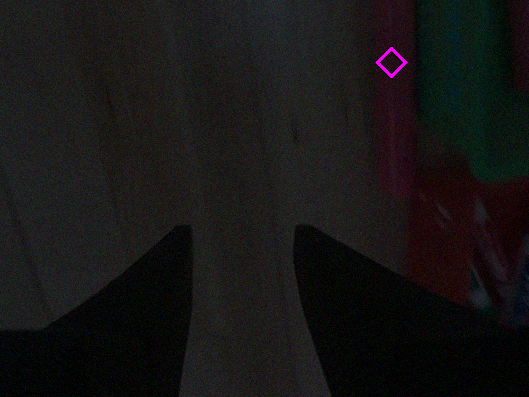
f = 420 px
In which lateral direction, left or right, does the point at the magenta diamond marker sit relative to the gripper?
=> right
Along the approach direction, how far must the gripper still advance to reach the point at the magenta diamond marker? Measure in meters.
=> around 0.095 m
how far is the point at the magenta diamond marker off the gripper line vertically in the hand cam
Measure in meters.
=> 0.034 m up
